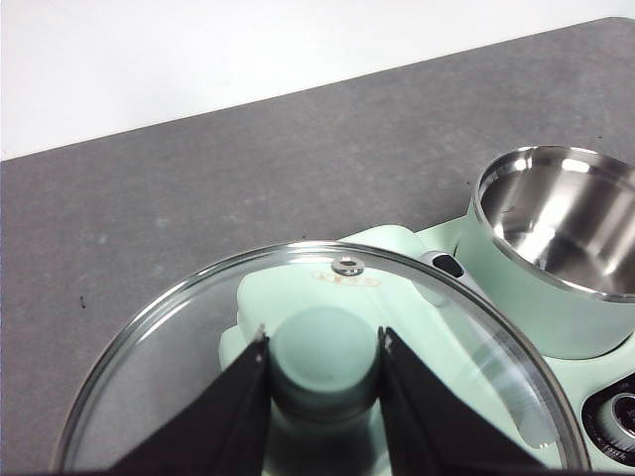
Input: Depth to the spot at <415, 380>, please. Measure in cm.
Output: 9.1 cm
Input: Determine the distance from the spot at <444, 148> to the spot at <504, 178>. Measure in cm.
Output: 25.6 cm
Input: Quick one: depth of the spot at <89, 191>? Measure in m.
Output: 0.555 m
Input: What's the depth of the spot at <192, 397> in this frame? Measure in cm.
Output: 16.3 cm
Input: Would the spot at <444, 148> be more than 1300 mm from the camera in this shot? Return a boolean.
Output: False
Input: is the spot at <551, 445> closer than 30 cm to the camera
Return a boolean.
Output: True
